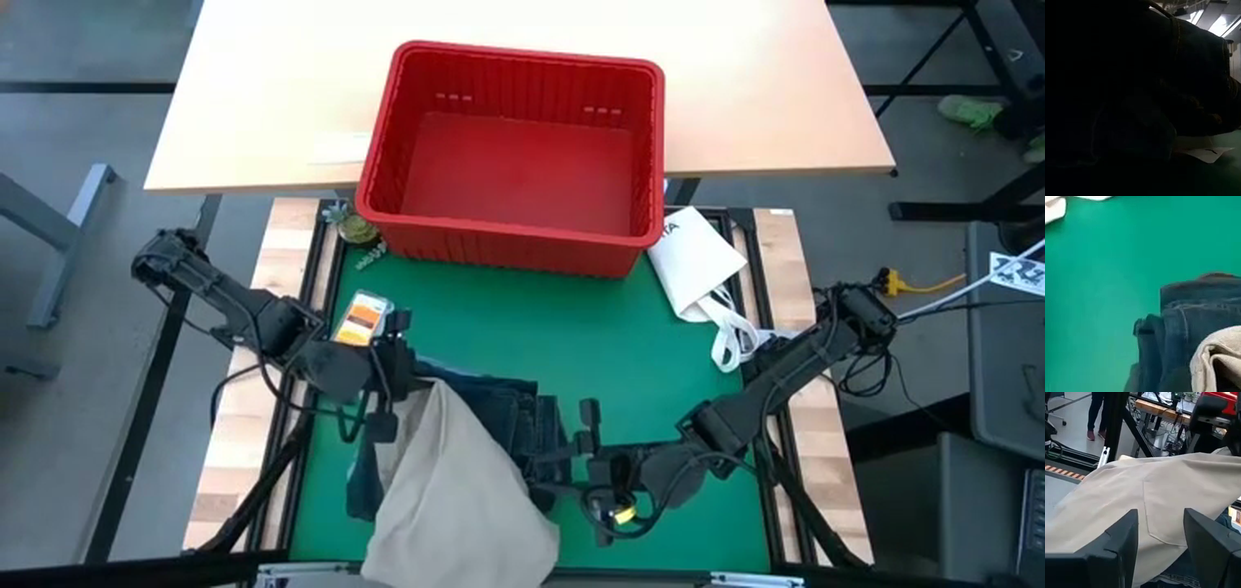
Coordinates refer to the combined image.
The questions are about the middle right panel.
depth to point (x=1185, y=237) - 55.0 cm
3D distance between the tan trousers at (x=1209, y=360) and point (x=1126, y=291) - 40.4 cm
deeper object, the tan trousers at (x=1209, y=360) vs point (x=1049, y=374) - Point (x=1049, y=374)
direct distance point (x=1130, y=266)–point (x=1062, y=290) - 11.5 cm
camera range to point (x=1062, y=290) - 51.1 cm
